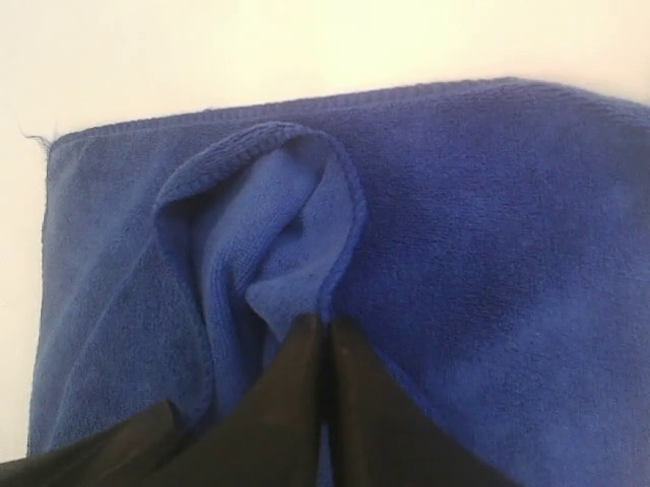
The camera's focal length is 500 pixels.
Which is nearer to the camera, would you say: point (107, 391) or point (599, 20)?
point (599, 20)
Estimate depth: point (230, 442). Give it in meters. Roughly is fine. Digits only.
0.07
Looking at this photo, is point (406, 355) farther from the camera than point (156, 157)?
no
